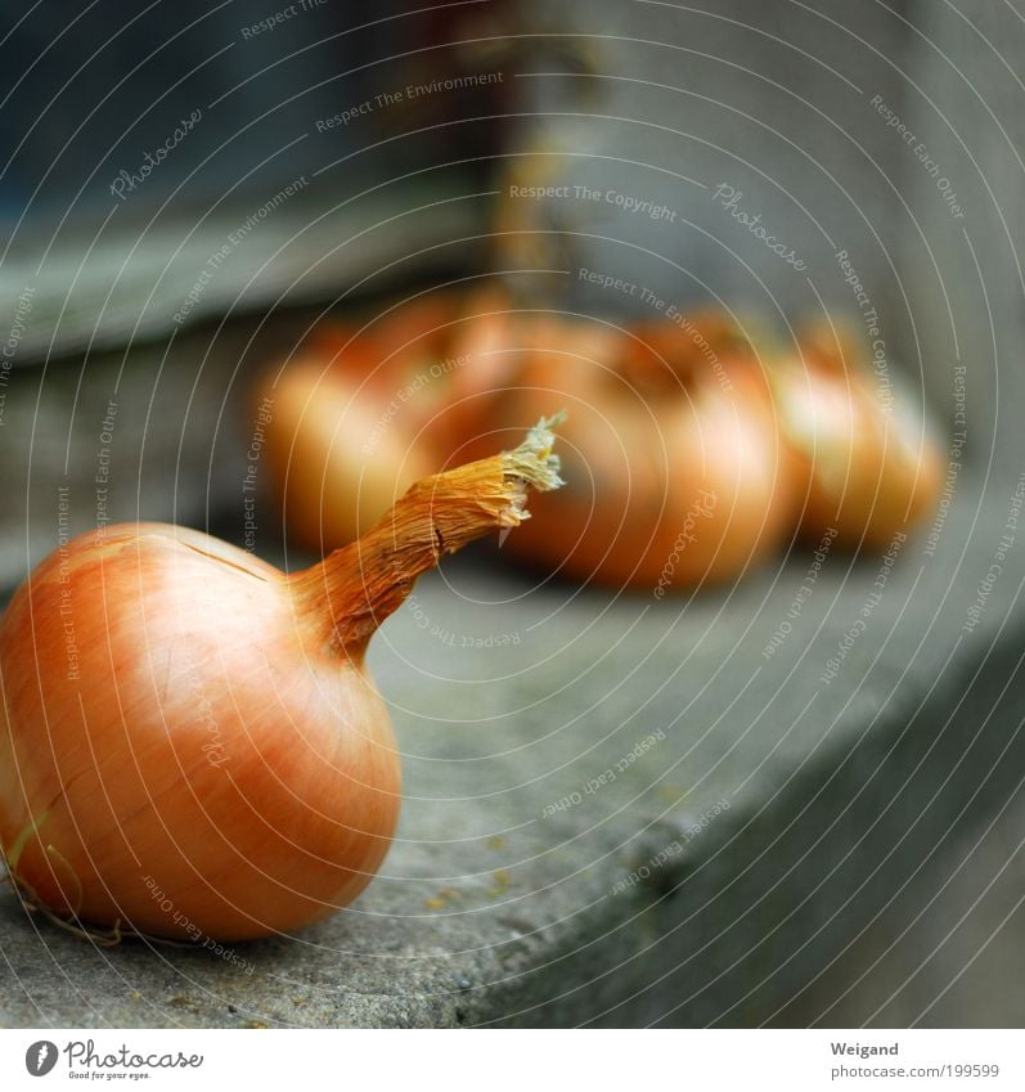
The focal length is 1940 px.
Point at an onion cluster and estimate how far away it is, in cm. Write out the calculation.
Position in the image: (630, 434)
Edges: (260, 392), (939, 464)
Apparent span = √((939 - 260)² + (464 - 392)²) = 683 px
Real span ≈ 15.9 cm
Depth = focal length · real span / apparent span = 1940 · 15.9 / 683 = 45.2 cm
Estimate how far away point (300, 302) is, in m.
0.476
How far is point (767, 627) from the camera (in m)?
0.452
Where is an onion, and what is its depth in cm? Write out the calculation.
Position in the image: (650, 450)
Edges: (508, 319), (760, 558)
Apparent span = √((760 - 508)² + (558 - 319)²) = 347 px
Real span ≈ 8.0 cm
Depth = focal length · real span / apparent span = 1940 · 8.0 / 347 = 44.7 cm
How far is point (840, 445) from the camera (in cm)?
46.9
